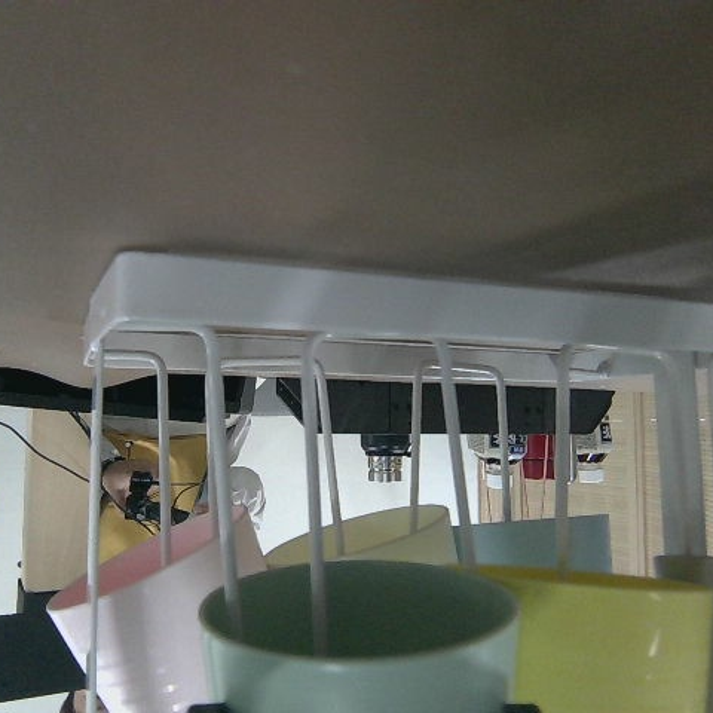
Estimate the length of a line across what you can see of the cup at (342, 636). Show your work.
Real size ≈ 6.6 cm
Opposite edges: (204, 636), (516, 636)
Apparent size = 516 − 204 = 312 px
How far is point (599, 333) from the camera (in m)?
0.18
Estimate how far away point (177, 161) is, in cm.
9.3
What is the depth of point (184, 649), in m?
0.22
